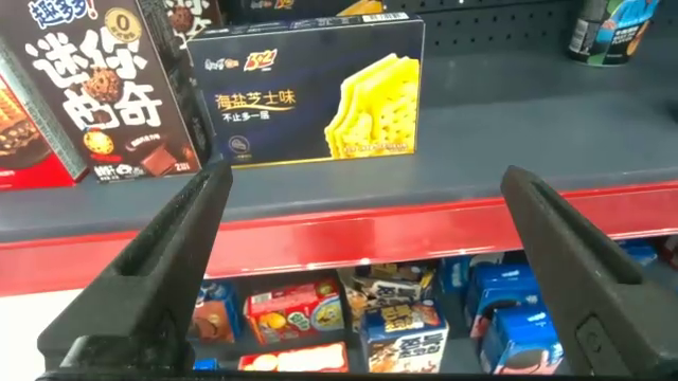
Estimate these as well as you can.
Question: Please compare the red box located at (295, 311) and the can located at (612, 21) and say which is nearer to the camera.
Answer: The can.

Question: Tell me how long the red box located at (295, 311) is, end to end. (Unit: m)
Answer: 0.159 metres.

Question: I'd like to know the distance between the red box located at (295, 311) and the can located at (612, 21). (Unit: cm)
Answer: 58.6 centimetres.

